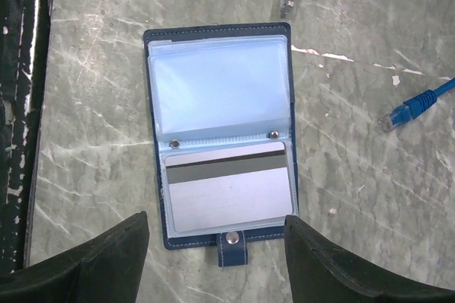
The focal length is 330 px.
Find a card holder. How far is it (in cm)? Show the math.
Position in the image: (222, 137)
Opposite edges: (216, 25), (228, 266)
Apparent size = sqrt((228 - 216)**2 + (266 - 25)**2) = 241 px
True size ~ 17.2 cm
Distance from the camera = focal length * true size / apparent size = 330 * 17.2 / 241 = 23.6 cm
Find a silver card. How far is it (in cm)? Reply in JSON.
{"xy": [229, 190], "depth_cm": 23.7}
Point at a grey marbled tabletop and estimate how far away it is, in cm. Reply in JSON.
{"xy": [370, 190], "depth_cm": 26.1}
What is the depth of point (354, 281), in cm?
7.5
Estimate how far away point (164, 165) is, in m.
0.232
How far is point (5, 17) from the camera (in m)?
0.221
